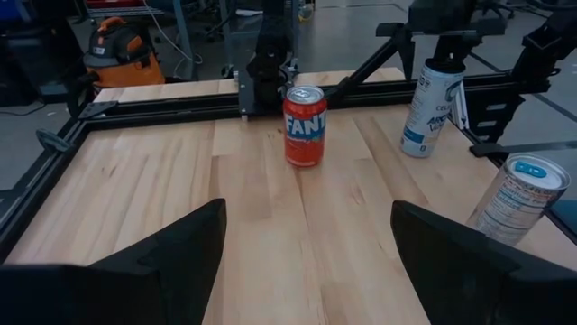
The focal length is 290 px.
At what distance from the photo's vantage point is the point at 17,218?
401 millimetres

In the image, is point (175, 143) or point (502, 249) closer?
point (502, 249)

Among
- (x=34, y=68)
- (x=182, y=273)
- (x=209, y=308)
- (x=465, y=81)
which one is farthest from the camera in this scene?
(x=34, y=68)

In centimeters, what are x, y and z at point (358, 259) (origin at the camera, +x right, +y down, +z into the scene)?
(8.4, 11.7, 36.1)

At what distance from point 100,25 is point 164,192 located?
219.8 centimetres

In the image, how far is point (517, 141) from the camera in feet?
6.121

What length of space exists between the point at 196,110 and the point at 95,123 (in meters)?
0.199

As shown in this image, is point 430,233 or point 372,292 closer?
point 430,233

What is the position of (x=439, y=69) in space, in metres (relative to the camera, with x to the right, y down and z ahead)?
(0.211, -0.136, 0.410)

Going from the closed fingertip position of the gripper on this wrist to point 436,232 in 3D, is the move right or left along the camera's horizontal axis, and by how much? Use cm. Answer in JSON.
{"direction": "right", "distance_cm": 3.1}

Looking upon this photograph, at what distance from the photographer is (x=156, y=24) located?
10.837ft

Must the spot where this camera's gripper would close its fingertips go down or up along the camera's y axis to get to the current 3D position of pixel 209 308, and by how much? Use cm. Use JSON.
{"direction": "down", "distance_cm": 13.8}

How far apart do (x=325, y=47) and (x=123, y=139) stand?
9.745 ft

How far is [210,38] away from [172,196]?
3.394 meters

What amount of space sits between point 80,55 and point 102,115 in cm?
262.7

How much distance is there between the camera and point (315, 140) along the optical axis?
0.448 meters

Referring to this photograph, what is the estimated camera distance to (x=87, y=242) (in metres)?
0.386

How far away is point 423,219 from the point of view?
89 mm

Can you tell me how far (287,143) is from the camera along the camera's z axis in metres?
0.468

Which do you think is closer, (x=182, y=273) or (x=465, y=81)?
(x=182, y=273)

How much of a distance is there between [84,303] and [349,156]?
49.2cm

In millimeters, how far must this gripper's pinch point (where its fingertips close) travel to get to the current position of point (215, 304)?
270

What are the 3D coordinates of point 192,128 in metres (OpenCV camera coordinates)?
(-0.195, -0.073, 0.581)

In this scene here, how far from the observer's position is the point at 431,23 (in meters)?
0.411

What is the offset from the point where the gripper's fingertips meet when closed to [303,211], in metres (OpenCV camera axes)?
(0.008, 0.047, 0.310)

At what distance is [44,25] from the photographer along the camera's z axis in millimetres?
2300

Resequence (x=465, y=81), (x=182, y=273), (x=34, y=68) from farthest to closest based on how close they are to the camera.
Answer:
(x=34, y=68), (x=465, y=81), (x=182, y=273)
